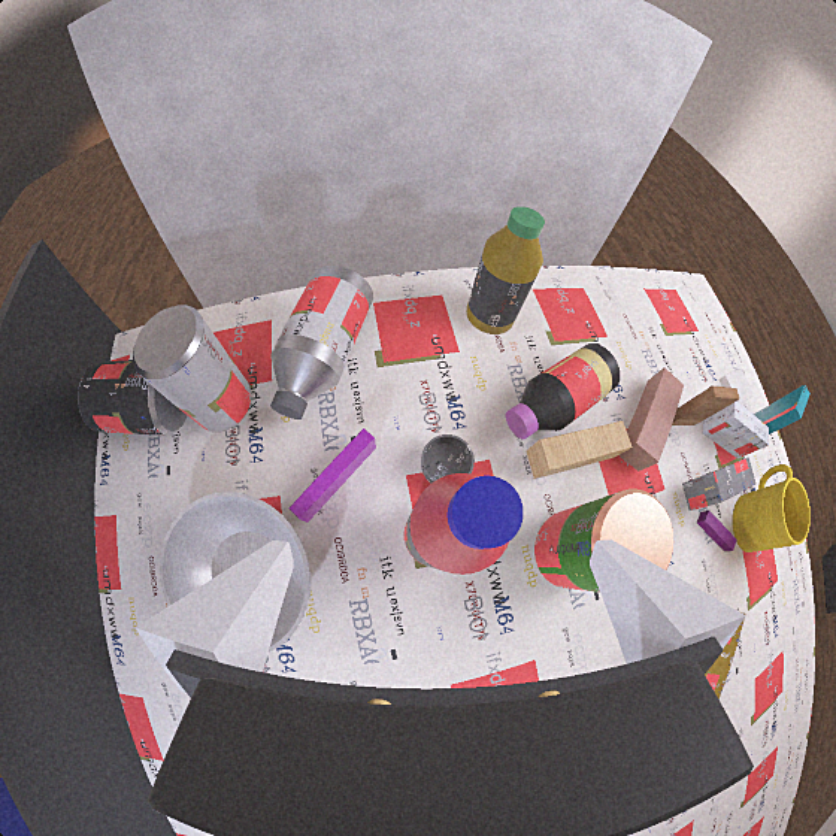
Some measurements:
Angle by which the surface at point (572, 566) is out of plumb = 0°
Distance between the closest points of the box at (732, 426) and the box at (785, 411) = 0.7 centimeters
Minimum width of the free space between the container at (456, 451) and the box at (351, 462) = 4.1 centimeters
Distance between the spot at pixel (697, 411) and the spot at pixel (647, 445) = 9.1 centimeters
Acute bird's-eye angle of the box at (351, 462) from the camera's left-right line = 50°
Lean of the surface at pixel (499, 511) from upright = 90°
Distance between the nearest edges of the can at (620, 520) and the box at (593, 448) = 3.6 centimeters
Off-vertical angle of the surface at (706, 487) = 0°
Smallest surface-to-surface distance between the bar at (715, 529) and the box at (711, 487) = 0.7 centimeters
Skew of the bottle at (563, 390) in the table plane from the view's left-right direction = 33°
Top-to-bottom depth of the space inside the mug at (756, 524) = 7.9 centimeters
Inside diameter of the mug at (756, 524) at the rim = 7.3 centimeters
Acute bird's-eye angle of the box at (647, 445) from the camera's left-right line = 52°
